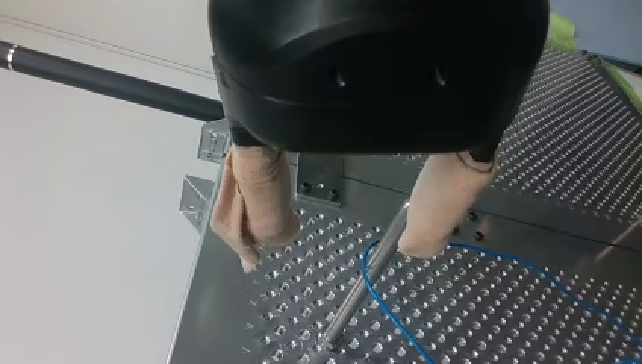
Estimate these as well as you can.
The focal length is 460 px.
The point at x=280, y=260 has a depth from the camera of 40.3 centimeters.
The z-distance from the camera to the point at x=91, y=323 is 31.4 centimeters.
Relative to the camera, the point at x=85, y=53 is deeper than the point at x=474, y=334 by 18.1 centimeters.
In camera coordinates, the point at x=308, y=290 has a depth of 39.2 centimeters.
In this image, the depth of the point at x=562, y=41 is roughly 116.2 centimeters.
